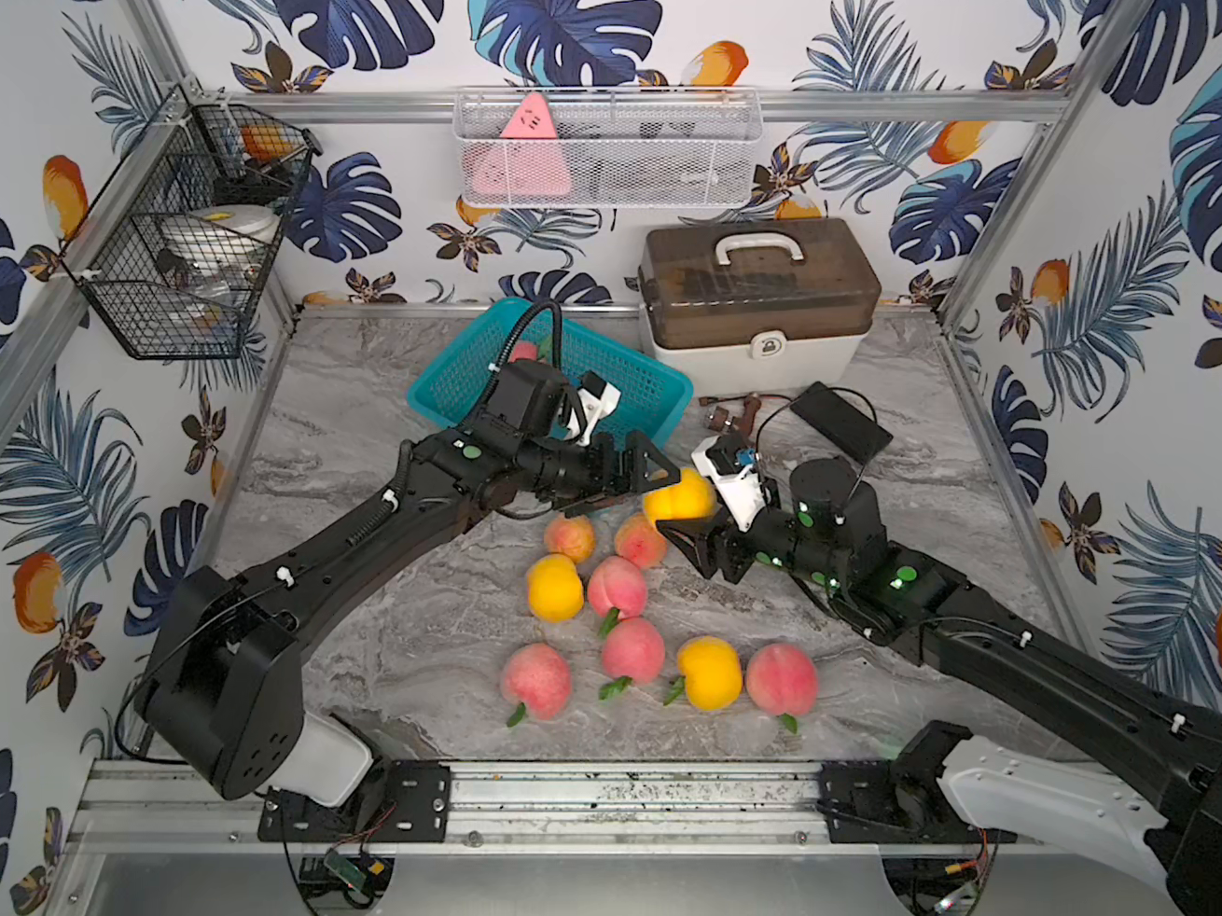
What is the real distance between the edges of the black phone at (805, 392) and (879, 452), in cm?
14.1
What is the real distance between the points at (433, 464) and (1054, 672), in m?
0.488
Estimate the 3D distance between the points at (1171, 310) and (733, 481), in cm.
57.0
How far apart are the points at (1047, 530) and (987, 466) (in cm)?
11.6
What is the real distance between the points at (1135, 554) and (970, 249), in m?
0.536
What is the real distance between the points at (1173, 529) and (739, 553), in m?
0.526
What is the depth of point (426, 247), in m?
1.181
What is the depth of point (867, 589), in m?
0.588
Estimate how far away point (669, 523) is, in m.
0.732
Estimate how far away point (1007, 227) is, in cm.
108.2
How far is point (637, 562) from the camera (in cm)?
88.4
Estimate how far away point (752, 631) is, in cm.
88.8
